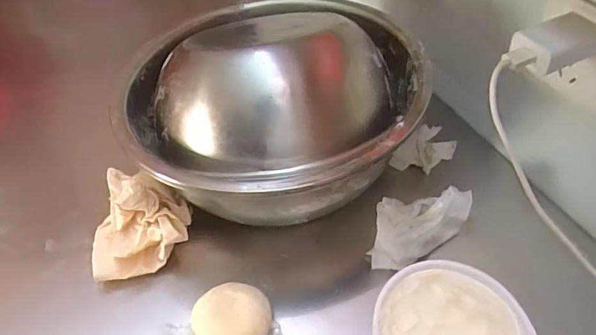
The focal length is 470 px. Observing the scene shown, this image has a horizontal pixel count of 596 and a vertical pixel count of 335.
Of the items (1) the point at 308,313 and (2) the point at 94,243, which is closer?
(2) the point at 94,243

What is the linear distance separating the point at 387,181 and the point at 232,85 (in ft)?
0.86

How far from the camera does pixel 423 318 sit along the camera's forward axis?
38.3cm

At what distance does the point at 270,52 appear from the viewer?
41.1 cm

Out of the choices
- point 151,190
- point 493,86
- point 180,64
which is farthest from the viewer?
point 151,190

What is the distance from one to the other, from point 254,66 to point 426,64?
186mm

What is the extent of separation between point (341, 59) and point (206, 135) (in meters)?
0.15

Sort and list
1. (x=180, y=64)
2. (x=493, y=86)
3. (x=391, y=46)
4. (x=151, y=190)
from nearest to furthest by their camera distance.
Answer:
(x=493, y=86)
(x=180, y=64)
(x=151, y=190)
(x=391, y=46)

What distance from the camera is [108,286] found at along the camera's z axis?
468 mm

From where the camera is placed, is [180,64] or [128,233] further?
[128,233]

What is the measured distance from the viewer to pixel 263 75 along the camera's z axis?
41.0cm

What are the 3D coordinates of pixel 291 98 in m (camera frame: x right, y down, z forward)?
(-0.006, -0.062, 0.426)

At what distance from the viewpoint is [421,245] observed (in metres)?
0.46

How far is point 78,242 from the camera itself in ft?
1.66

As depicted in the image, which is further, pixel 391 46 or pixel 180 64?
pixel 391 46

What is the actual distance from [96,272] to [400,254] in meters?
0.30

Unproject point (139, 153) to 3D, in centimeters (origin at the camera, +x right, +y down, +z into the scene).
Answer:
(-14.3, -1.3, 42.4)

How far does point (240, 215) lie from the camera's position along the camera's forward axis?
1.539ft

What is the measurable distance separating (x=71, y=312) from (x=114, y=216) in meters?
0.10

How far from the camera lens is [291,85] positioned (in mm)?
421

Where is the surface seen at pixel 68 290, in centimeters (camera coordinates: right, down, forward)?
(-23.3, 12.5, 47.7)

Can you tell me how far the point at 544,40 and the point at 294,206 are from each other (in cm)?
25.1

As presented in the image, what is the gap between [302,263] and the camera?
1.778 feet
